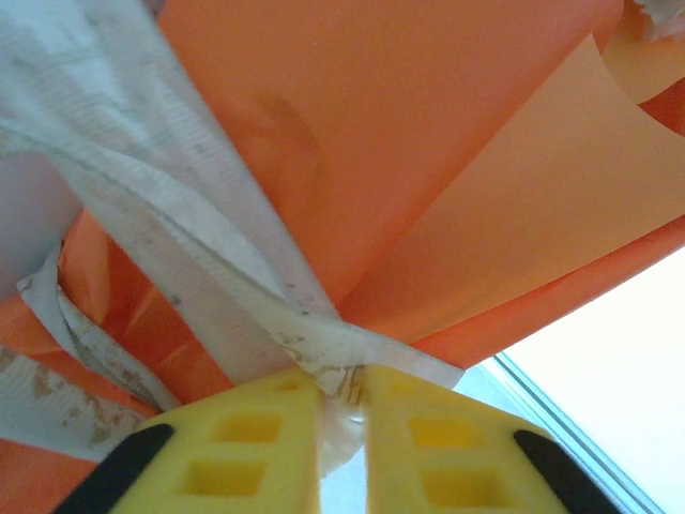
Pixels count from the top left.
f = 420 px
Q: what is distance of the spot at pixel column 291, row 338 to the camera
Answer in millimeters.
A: 77 mm, roughly.
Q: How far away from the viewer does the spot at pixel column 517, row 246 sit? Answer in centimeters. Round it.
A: 11 cm, roughly.
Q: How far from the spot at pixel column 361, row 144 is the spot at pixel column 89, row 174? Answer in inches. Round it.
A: Around 2 in.
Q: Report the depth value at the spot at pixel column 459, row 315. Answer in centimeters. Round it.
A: It's roughly 11 cm from the lens.
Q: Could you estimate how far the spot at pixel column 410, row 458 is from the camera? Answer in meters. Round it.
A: I'd estimate 0.06 m.
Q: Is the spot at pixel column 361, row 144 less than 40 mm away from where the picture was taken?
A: no
